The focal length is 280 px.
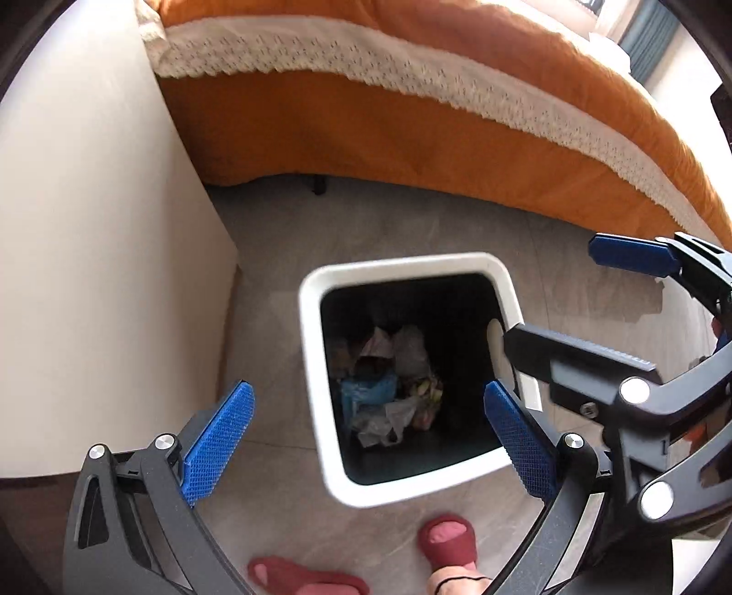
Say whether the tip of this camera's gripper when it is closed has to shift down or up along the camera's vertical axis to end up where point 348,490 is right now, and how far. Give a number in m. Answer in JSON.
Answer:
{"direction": "down", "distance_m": 0.112}

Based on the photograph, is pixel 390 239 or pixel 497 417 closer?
pixel 497 417

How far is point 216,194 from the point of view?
60.5 cm

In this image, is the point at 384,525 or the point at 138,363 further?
the point at 384,525

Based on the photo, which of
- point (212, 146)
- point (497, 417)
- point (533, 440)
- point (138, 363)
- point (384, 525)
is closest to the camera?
point (533, 440)

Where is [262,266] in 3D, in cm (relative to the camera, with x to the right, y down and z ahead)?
(-21.8, -8.4, 55.9)

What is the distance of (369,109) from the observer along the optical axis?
33.8 cm

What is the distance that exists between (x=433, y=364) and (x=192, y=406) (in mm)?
380

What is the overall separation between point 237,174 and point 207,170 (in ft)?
0.211

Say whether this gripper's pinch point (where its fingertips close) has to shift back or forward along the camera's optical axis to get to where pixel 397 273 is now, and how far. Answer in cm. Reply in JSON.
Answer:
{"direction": "forward", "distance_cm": 12.6}

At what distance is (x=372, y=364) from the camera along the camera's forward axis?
0.430 metres

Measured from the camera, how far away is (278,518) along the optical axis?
0.407m

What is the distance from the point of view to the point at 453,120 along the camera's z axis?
34.2 cm

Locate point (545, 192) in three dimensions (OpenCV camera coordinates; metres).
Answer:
(0.358, -0.228, 0.451)

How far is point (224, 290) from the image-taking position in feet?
1.381

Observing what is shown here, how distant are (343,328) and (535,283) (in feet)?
1.736

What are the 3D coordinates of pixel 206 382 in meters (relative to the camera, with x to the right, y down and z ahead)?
(-0.240, 0.114, 0.362)

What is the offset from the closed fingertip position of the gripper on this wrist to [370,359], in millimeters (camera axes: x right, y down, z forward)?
(5, 48, 301)

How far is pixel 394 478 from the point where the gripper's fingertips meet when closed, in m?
0.141

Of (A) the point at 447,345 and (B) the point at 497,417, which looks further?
(A) the point at 447,345

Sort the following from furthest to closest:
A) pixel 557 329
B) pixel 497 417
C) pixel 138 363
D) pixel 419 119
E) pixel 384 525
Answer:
pixel 557 329, pixel 384 525, pixel 419 119, pixel 138 363, pixel 497 417

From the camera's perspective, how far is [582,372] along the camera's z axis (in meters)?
0.062

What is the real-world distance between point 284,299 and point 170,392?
0.313 meters

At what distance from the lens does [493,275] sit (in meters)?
0.270

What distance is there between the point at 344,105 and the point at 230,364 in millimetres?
488

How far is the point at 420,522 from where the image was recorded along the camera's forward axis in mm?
431

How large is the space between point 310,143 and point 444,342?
1.294 ft
